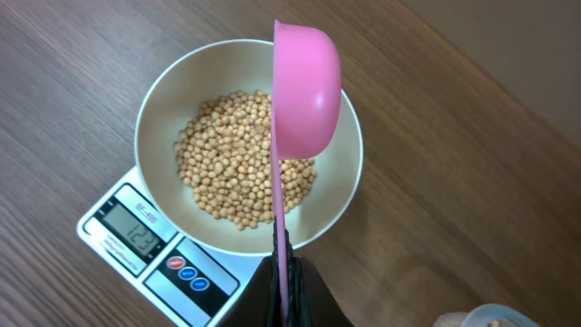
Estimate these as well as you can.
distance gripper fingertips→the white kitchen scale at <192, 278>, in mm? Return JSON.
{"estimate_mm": 198}

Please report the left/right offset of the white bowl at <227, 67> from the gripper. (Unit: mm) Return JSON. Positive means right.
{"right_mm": -53}

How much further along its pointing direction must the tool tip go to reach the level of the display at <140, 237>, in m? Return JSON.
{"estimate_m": 0.138}

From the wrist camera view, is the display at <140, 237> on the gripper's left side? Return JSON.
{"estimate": true}

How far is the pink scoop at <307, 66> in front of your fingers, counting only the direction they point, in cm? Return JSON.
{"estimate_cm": 4.8}

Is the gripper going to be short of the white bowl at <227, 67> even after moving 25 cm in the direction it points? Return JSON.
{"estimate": false}

